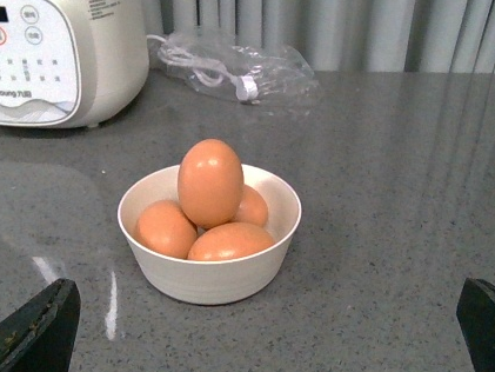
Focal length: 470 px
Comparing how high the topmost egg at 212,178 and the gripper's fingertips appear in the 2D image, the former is higher.
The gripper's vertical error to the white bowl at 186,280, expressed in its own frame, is 115 millimeters down.
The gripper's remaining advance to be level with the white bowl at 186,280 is 135 millimeters.
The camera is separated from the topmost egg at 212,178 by 288 millimeters.
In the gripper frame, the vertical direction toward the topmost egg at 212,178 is down.
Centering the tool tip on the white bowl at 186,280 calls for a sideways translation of 29 millimeters left.
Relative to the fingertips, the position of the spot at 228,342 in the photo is lower.
